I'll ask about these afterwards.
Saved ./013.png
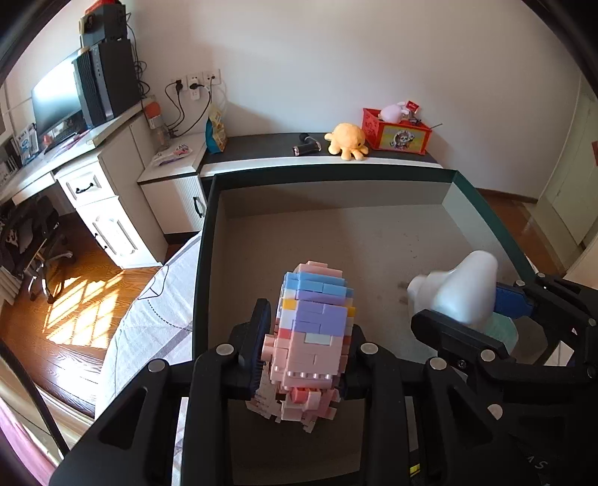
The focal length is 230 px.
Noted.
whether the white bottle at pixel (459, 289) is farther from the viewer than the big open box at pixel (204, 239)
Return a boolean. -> False
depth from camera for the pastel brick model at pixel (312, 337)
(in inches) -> 2.5 inches.
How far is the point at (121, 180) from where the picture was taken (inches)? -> 27.6 inches.
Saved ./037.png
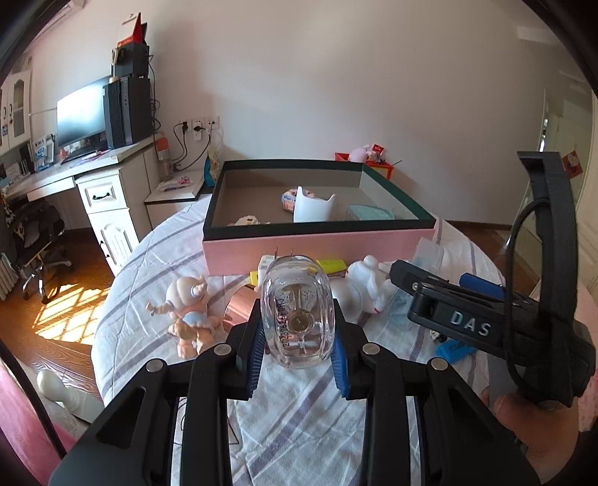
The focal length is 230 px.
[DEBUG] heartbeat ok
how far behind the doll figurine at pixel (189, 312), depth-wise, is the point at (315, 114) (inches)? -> 42.0 inches.
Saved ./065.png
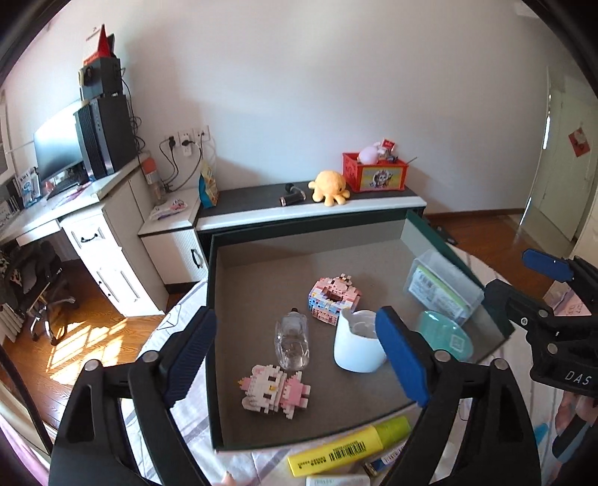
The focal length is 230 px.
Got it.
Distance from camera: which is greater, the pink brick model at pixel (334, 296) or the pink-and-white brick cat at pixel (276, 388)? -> The pink brick model.
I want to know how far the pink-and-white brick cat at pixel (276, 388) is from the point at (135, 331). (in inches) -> 47.5 inches.
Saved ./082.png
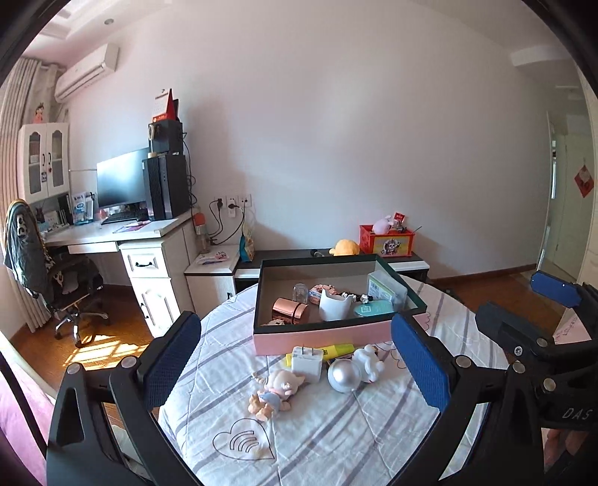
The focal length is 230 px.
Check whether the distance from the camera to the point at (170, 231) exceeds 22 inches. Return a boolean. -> True
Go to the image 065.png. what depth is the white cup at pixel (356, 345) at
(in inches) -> 6.6 inches.
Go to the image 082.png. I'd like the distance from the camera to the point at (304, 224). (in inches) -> 60.7 inches.
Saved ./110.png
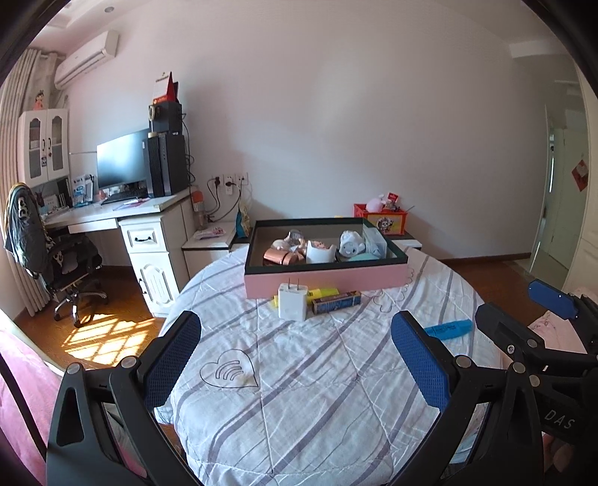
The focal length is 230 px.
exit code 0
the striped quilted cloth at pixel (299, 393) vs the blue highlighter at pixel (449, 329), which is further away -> The blue highlighter.
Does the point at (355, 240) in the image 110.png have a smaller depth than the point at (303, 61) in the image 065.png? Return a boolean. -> True
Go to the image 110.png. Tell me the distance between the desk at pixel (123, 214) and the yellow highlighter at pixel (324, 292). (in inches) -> 46.3 inches.
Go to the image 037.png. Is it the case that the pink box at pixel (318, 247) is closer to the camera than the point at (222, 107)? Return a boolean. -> True
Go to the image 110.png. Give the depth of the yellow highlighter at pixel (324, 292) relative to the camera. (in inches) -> 14.2 inches.
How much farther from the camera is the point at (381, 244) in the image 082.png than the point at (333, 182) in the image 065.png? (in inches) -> 13.3 inches.
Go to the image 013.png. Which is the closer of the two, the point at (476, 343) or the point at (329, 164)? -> The point at (476, 343).
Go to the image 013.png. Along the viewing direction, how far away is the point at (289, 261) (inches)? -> 7.8 inches.
